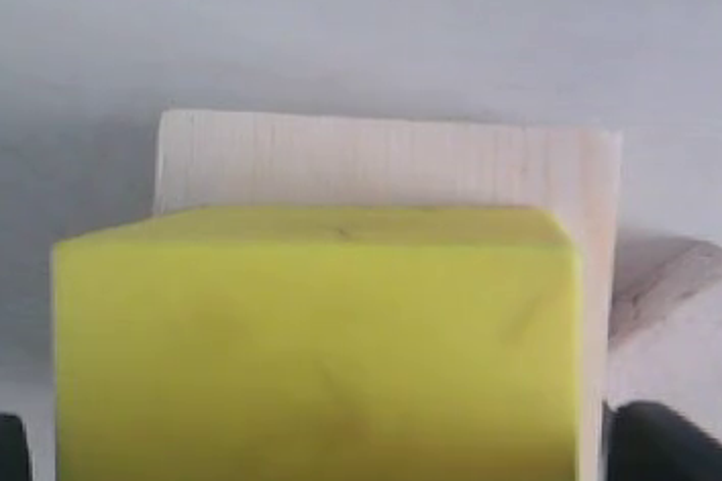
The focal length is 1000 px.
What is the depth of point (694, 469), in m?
0.098
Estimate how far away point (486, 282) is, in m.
0.109
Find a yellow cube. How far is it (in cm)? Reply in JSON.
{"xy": [317, 404], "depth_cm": 11.2}
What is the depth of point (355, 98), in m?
0.248
